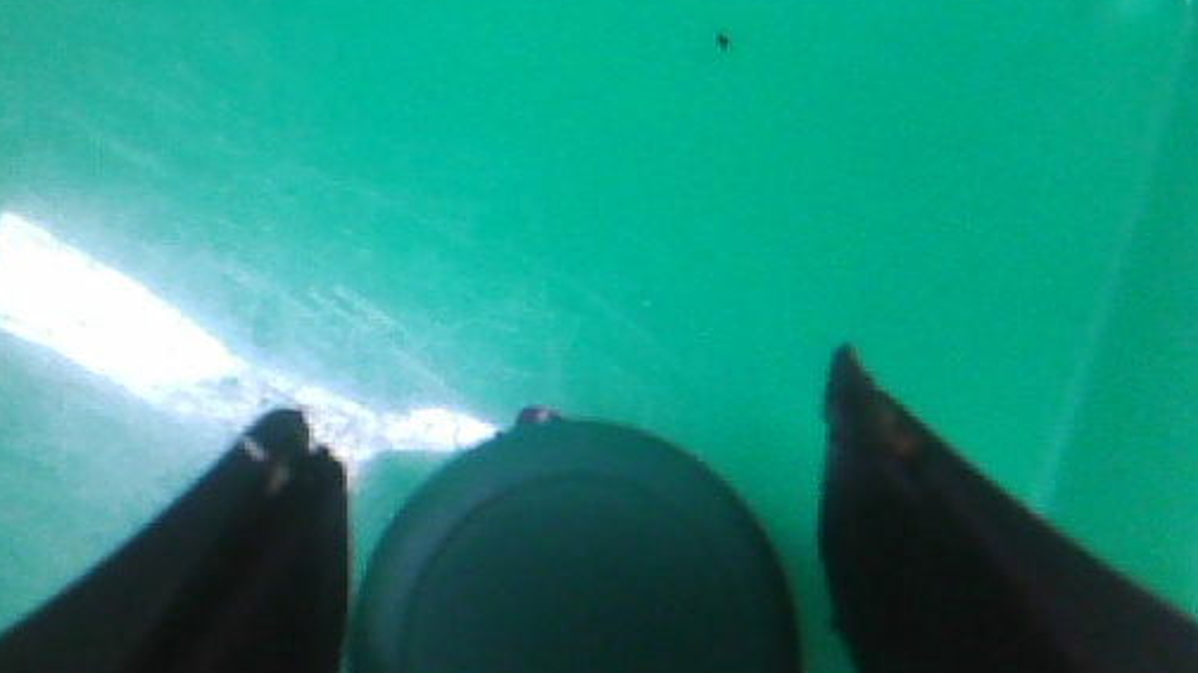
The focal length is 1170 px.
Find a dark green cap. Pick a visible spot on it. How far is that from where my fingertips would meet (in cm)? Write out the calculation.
Where the fingertips would meet: pixel (584, 488), depth ≈ 11.7 cm
Dark green cap: pixel (574, 600), depth ≈ 10.2 cm
Ahead = object depth - fingertip depth = 10.2 - 11.7 = -1.5 cm
Right of the fingertips ≈ -0.1 cm
Down from the fingertips ≈ 0.6 cm
Distance = sqrt(ahead^2 + right^2 + down^2) = sqrt((-1.5)^2 + (-0.1)^2 + 0.6^2) = 1.6 cm
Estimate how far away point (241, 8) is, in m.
0.198
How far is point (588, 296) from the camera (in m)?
0.188
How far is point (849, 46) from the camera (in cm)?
20.3
